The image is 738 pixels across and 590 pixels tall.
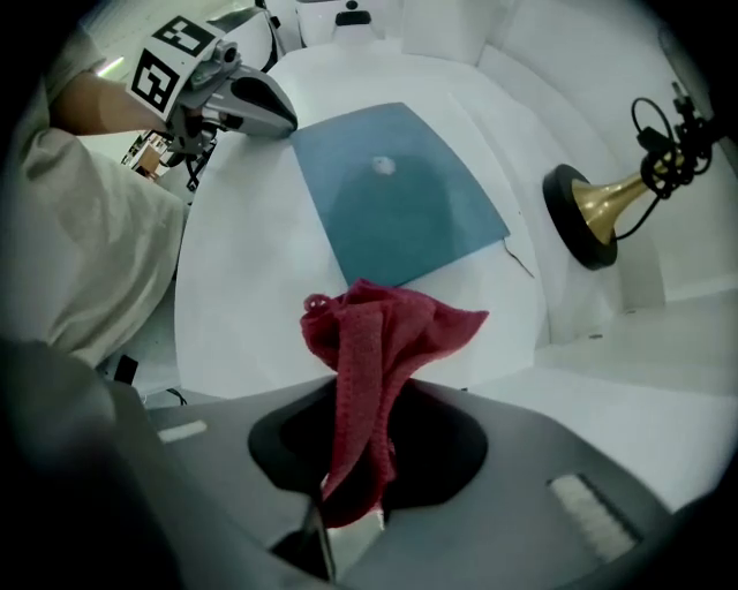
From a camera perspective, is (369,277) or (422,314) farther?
(369,277)

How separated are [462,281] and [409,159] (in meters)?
0.12

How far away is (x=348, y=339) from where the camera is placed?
0.297 ft

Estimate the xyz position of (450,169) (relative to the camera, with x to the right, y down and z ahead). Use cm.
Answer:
(7.5, -11.7, 13.9)

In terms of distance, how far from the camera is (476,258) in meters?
0.13

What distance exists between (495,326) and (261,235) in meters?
0.22

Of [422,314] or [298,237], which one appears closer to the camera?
[422,314]

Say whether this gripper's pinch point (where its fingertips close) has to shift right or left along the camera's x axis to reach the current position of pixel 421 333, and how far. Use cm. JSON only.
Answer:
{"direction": "right", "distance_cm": 3.8}

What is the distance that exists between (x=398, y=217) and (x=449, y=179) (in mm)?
68

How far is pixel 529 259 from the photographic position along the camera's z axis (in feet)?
0.42

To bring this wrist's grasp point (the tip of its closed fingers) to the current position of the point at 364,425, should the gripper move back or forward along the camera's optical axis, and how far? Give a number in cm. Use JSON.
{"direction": "back", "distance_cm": 2.5}

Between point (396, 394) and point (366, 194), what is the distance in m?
0.15

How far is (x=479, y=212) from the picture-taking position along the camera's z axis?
132 millimetres

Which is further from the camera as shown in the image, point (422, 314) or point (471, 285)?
point (471, 285)

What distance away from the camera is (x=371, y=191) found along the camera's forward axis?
0.14m

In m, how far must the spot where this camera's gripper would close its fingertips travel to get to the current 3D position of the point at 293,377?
0.06

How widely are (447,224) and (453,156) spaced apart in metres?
0.09

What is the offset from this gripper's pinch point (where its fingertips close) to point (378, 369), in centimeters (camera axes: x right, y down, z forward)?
(1.1, -1.0, -1.6)

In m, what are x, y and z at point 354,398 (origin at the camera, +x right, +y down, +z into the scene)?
(-0.009, 0.055, 0.081)

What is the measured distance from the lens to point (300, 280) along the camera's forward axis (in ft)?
0.43

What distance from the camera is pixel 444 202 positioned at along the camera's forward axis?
132 mm

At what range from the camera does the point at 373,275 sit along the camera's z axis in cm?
12.5

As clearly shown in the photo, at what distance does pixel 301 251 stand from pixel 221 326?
3.99 inches

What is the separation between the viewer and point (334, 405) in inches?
3.22

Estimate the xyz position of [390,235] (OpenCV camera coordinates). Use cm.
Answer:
(1.4, -4.3, 12.9)
